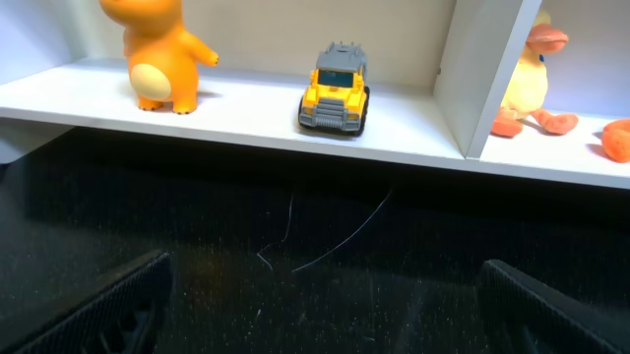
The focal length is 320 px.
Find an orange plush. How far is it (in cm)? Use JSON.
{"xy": [162, 53], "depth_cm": 29.9}
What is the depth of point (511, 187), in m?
0.407
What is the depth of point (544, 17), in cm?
31.4
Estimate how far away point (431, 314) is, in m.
0.255
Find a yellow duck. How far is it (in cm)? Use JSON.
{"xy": [527, 83], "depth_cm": 32.2}
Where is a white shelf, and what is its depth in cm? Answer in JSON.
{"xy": [414, 147], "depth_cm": 29.9}
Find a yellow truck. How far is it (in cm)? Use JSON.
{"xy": [337, 90], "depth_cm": 28.4}
